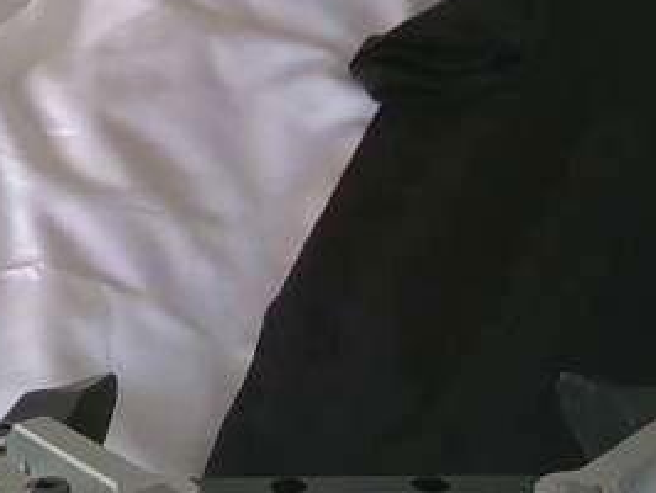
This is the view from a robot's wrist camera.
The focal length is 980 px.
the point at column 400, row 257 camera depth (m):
0.38
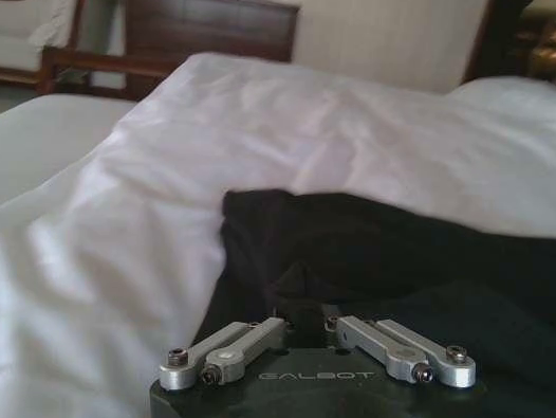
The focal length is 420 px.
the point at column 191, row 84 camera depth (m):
0.98
